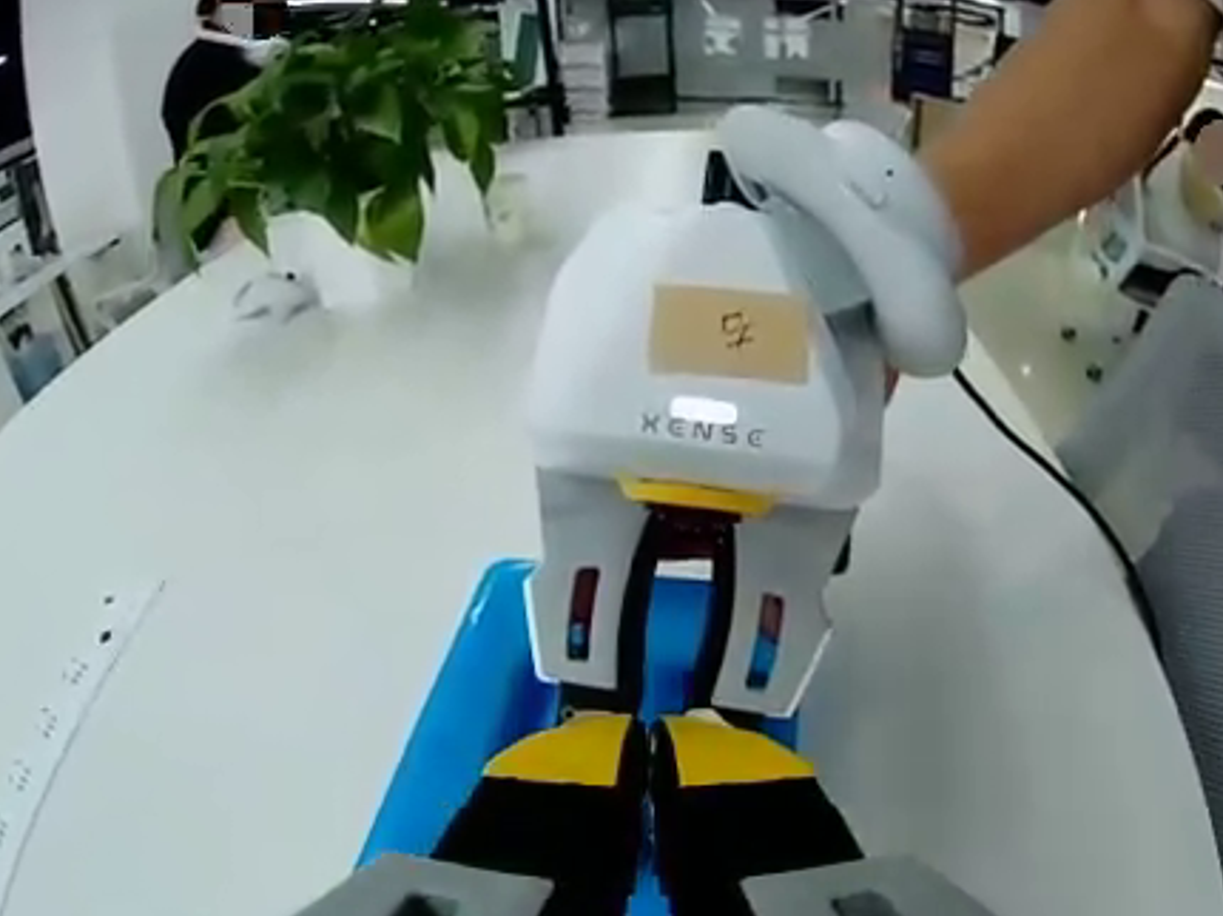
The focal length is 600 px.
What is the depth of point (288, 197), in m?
0.422
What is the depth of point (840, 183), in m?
0.096
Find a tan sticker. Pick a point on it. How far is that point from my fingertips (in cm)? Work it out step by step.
Where the fingertips would meet: pixel (659, 729), depth: about 11.6 cm
Tan sticker: pixel (718, 331), depth: about 9.6 cm
Forward = object depth - fingertip depth = 9.6 - 11.6 = -2.0 cm
Right of the fingertips: about 0.9 cm
Down from the fingertips: about -7.7 cm
Straight-line distance = sqrt(forward^2 + right^2 + down^2) = sqrt((-2.0)^2 + 0.9^2 + (-7.7)^2) = 8.0 cm
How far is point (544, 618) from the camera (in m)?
0.161
